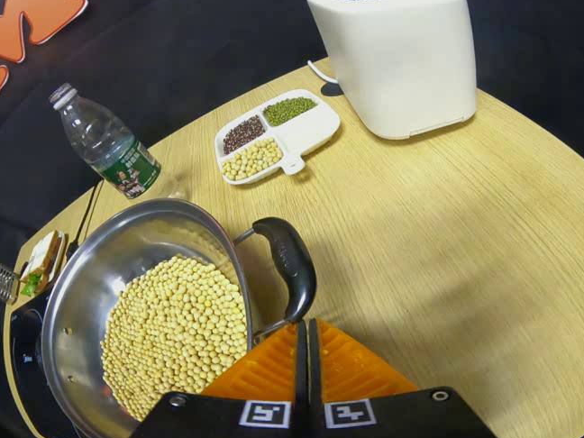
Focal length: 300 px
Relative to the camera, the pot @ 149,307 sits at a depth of 24.5 cm.
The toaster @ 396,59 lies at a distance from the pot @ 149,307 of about 32.8 cm.
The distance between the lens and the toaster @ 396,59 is 17.7 cm.
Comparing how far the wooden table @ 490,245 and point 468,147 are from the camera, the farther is point 468,147.
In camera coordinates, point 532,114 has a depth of 47.7 cm.
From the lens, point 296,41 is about 48.4 cm away.
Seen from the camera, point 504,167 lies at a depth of 19.2 cm.
